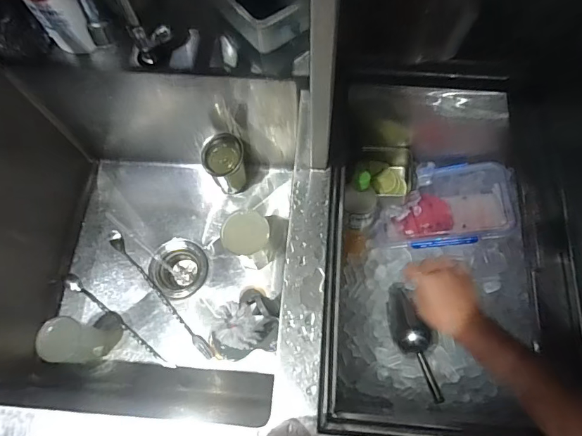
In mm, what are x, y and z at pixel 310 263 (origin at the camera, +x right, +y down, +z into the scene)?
(24, 54, 519)

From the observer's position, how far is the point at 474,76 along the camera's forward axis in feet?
2.054

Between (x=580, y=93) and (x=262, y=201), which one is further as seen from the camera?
(x=262, y=201)

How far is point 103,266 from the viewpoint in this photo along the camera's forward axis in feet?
2.748

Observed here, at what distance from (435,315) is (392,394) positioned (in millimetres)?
287

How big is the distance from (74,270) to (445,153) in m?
0.770

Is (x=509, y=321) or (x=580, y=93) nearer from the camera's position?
(x=580, y=93)

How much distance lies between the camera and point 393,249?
2.727 ft

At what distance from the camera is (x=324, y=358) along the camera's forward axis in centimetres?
49.8

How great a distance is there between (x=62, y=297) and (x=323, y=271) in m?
0.562

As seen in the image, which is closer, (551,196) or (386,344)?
(551,196)

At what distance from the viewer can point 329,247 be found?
544 mm

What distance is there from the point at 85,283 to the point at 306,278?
0.519 meters

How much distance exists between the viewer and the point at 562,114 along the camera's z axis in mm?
692

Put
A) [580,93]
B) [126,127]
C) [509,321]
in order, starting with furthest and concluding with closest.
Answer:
[126,127], [509,321], [580,93]

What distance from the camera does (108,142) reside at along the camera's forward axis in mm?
928

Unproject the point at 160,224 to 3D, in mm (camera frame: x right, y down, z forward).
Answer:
(-260, 13, 862)

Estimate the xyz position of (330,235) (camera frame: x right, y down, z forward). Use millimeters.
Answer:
(51, 22, 548)

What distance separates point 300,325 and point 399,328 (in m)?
0.354

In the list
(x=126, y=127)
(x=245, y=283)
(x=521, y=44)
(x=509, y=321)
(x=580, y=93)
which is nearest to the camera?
(x=521, y=44)

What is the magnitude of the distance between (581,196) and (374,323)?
0.413 m

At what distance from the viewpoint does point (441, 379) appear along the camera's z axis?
743 mm

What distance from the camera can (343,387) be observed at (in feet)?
2.586
